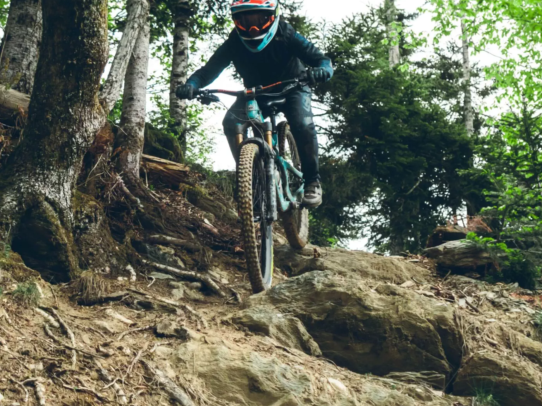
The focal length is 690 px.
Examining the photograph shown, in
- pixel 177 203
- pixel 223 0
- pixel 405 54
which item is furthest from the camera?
pixel 405 54

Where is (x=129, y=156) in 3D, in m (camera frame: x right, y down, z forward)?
(-1.74, -0.57, 8.40)

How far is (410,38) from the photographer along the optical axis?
2011 cm

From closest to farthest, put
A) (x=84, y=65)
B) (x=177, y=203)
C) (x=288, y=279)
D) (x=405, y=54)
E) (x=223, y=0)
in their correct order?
(x=84, y=65), (x=288, y=279), (x=177, y=203), (x=223, y=0), (x=405, y=54)

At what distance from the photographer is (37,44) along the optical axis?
8.86 meters

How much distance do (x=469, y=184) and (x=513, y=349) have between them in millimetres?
7750

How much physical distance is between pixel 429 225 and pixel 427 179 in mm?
1005

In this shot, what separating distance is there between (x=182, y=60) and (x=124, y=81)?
7.50 feet

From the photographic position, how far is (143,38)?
9.55 metres

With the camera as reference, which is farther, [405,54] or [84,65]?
[405,54]

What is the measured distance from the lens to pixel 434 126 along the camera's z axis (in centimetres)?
1426

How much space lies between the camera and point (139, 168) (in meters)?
8.60

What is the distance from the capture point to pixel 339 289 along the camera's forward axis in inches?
256

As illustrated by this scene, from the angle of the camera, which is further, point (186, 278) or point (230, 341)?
point (186, 278)

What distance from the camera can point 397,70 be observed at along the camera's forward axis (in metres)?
14.7

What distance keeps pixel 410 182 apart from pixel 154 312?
9602 millimetres

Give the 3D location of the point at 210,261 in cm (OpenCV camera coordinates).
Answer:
(-68, 66, 775)

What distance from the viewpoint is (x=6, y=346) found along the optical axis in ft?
14.7

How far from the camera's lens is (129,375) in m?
4.71

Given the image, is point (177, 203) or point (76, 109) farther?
point (177, 203)

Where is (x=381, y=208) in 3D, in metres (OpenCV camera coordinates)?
(2.48, 0.11, 15.57)

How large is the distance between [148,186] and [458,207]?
27.8 feet

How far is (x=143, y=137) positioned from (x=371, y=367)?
4164mm
